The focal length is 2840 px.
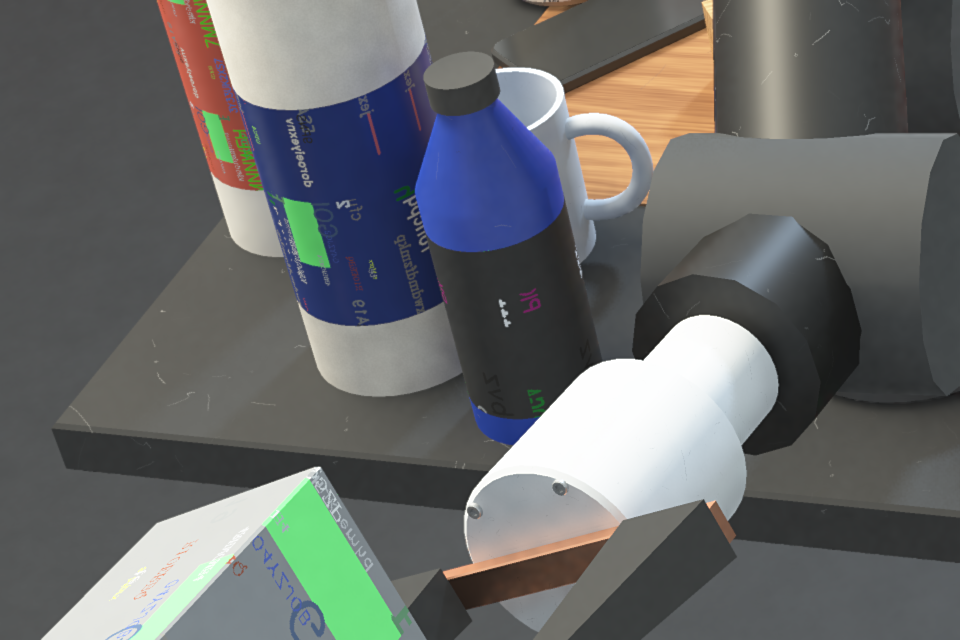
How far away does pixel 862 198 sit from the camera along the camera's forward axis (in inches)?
35.67

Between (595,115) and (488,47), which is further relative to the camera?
(488,47)

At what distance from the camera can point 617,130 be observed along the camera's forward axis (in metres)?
1.323

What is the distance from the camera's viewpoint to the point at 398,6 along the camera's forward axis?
1215 millimetres

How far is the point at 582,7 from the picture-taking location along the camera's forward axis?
5.084 feet

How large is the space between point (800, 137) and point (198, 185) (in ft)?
8.237

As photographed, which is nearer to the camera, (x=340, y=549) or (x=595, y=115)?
(x=340, y=549)

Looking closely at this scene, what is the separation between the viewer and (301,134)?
122.5 centimetres

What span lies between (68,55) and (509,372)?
2629 millimetres

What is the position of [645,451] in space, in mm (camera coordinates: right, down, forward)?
(48, 38, 817)

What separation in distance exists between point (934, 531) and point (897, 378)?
25.5cm

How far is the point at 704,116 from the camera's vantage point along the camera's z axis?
4.735 ft

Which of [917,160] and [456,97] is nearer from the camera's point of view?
[917,160]

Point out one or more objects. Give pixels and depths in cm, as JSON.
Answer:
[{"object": "bottle", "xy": [501, 251], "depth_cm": 119.0}]

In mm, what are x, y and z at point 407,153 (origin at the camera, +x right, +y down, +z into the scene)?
(-32, -73, 1241)

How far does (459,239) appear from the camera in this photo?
1190mm

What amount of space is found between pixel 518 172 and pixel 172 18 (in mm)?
257

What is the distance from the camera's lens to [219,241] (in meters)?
1.447
